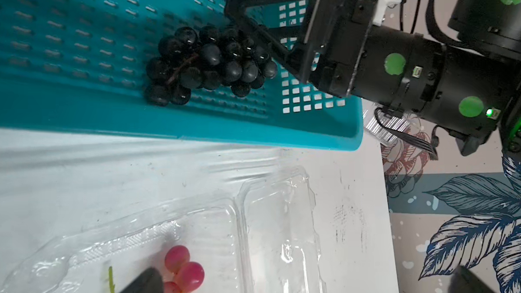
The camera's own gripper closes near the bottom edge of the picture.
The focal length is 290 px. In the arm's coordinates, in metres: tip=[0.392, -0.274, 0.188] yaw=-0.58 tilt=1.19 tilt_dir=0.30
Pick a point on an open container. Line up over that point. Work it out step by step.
Open container: at (78, 255)
Where the gripper would land: (72, 252)
Gap right in the image: about 0.003 m
Gap up in the image: about -0.001 m
Image right, in the arm's axes = (cos(yaw), sin(yaw)) = (cos(-0.58), sin(-0.58)) = (0.836, -0.548)
Image up, in the arm's axes = (-sin(yaw), cos(yaw)) = (0.548, 0.836)
Move = gap right * image right + gap up * image up = 0.003 * (0.836, -0.548) + (-0.001) * (0.548, 0.836) = (0.002, -0.002) m
Target = tip + move = (0.392, -0.274) + (0.002, -0.002) = (0.394, -0.276) m
Length of the move = sqrt(0.002^2 + (-0.002)^2) = 0.003 m
Lined up before moving (within 0.02 m)? 0.003 < 0.02, so yes
